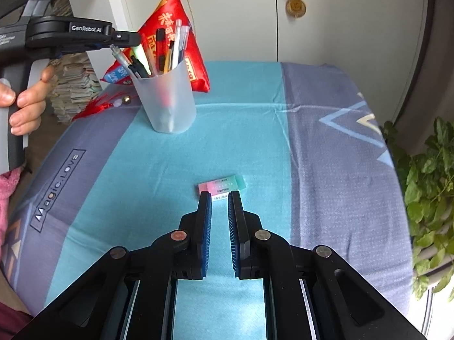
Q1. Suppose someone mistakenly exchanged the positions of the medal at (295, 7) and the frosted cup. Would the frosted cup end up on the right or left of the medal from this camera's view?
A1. Right.

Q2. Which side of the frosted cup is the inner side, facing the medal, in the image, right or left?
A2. Right.

